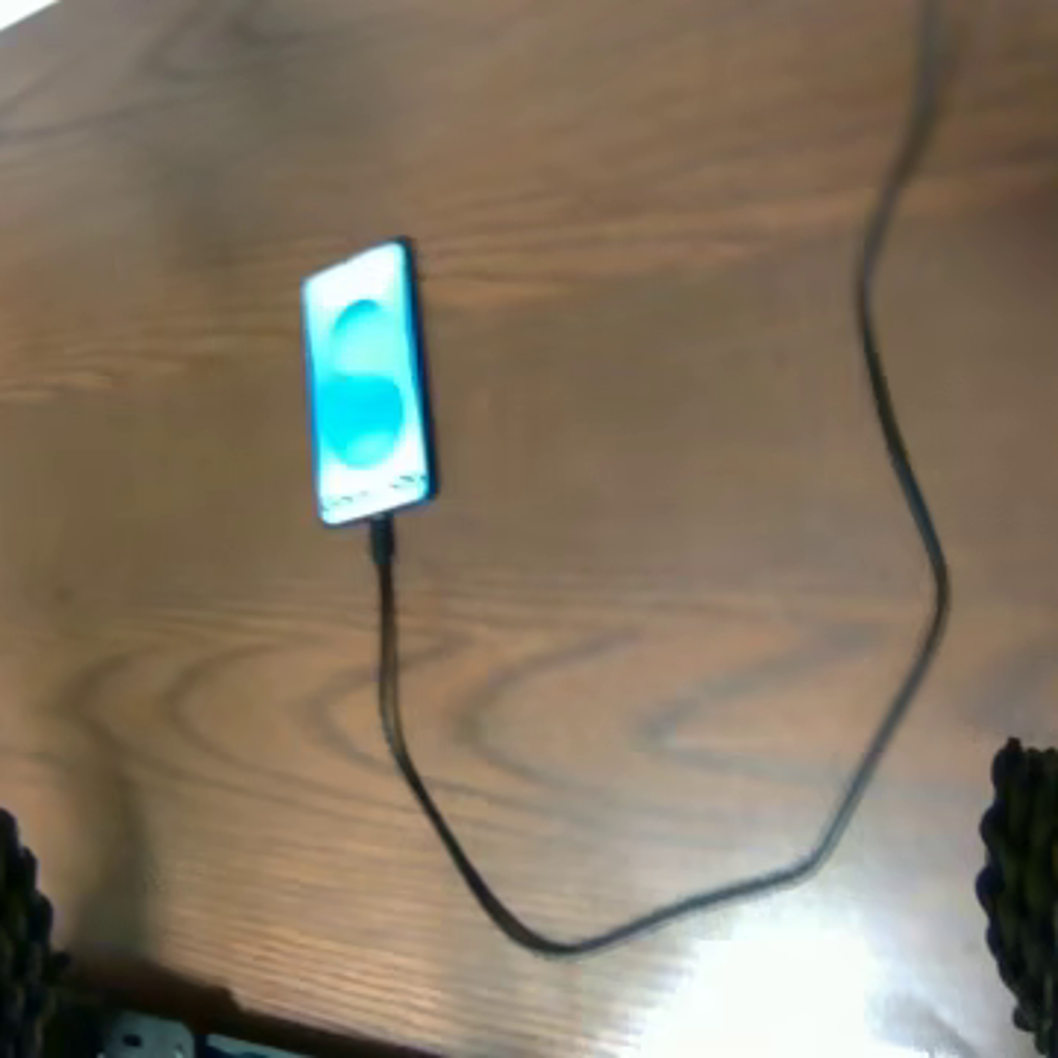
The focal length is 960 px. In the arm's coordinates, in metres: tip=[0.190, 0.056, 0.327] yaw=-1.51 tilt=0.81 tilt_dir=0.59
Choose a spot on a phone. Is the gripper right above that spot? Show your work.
Phone: pixel (374, 454)
Spot straight below the gripper: (873, 789)
Offset right in the image ~ -0.241 m
Offset up in the image ~ 0.175 m
Image right, in the arm's axes = (cos(yaw), sin(yaw)) = (cos(-1.51), sin(-1.51)) = (0.061, -0.998)
Image up, in the arm's axes = (-sin(yaw), cos(yaw)) = (0.998, 0.061)
Move = offset right * image right + offset up * image up = -0.241 * (0.061, -0.998) + 0.175 * (0.998, 0.061) = (0.160, 0.251) m
New position = tip + move = (0.190, 0.056) + (0.160, 0.251) = (0.350, 0.307) m
Distance to move = sqrt(0.160**2 + 0.251**2) = 0.298 m
Lined up (within 0.02 m)? 0.298 >= 0.02, so no
